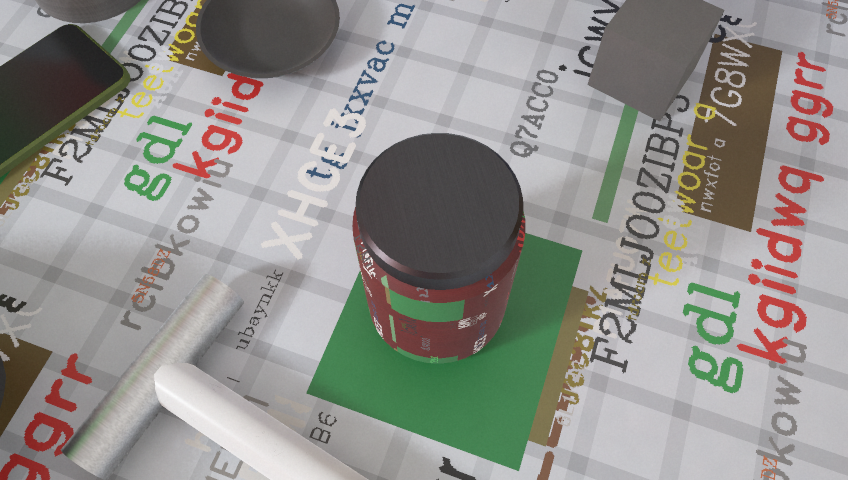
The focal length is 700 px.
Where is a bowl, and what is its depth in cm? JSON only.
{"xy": [266, 34], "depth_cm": 48.1}
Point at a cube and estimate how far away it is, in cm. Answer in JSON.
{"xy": [652, 51], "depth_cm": 41.0}
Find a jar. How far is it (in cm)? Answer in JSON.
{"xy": [438, 244], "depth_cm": 28.5}
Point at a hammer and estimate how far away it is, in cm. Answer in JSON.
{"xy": [195, 401], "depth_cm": 34.7}
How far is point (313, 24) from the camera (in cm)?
48.4
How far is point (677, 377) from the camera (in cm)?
37.6
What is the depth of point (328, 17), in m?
0.476
